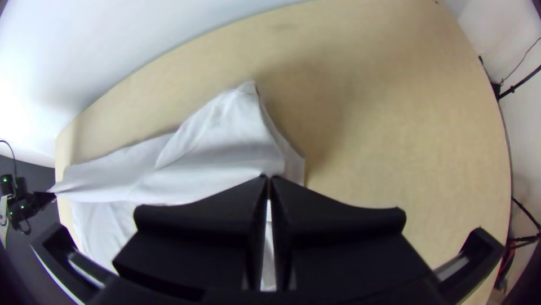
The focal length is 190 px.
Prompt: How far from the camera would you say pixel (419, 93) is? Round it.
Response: 0.17 m

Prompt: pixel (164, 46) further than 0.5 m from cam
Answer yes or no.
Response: no

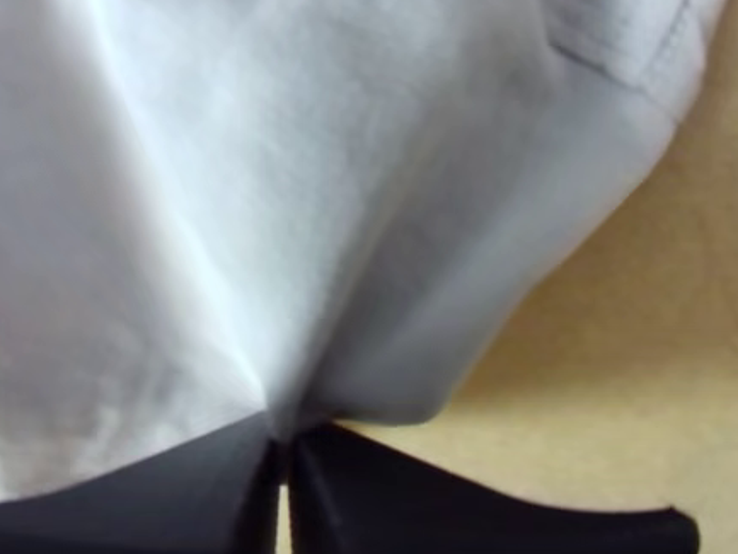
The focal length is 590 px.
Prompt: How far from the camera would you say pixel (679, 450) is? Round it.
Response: 0.11 m

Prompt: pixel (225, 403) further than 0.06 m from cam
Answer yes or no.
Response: yes

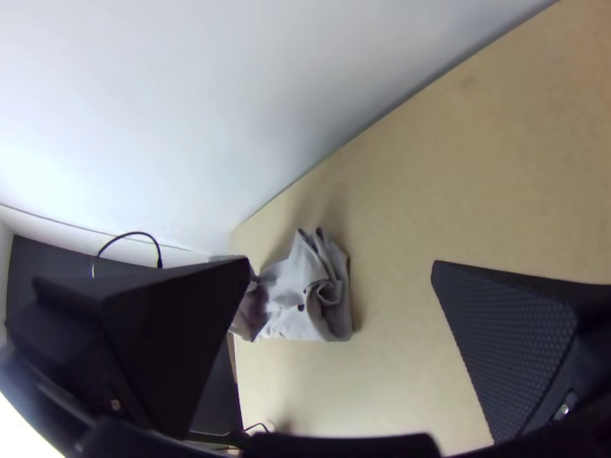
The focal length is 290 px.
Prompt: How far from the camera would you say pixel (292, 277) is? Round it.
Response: 0.63 m

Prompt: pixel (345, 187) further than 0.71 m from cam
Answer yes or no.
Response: no

